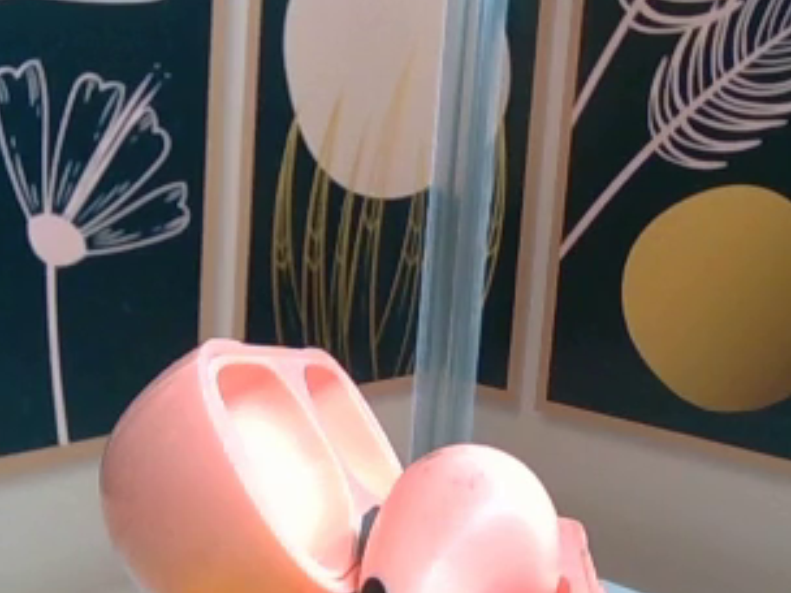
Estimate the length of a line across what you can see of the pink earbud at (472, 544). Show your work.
Physical span ≈ 1.4 cm
Endpoints: (362, 544), (558, 544)
Apparent span = 558 − 362 = 196 px
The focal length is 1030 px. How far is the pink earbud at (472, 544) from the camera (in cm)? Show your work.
Distance = focal length × physical span ÷ apparent span = 1030 × 1.4 ÷ 196 = 7.4 cm
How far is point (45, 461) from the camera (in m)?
0.662
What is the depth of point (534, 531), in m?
0.074
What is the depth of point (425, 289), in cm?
94.8
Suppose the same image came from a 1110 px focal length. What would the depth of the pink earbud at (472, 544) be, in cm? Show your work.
Distance = focal length × physical span ÷ apparent span = 1110 × 1.4 ÷ 196 = 7.9 cm
